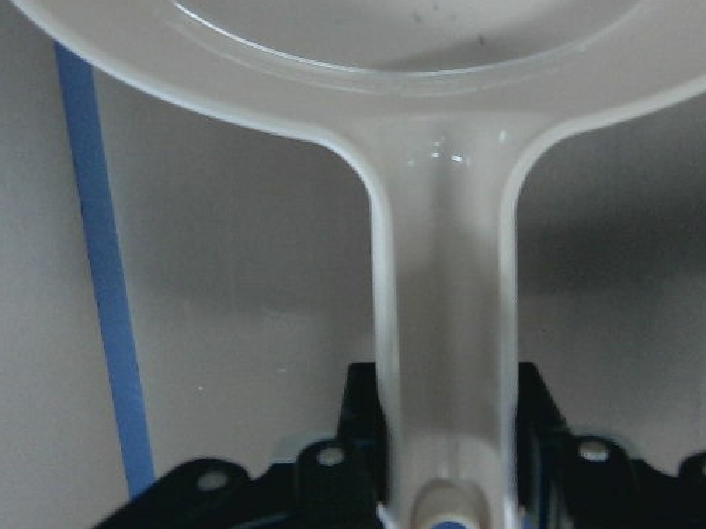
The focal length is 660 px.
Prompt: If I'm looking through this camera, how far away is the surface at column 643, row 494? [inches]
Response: 3.8 inches

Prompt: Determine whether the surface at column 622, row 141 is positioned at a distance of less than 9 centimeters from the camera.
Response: no

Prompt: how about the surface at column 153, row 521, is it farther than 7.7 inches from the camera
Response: no

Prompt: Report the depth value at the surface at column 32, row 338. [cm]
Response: 22.0 centimeters

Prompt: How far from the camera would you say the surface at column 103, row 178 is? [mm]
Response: 205 millimeters

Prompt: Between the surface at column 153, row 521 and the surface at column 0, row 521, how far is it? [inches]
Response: 7.0 inches

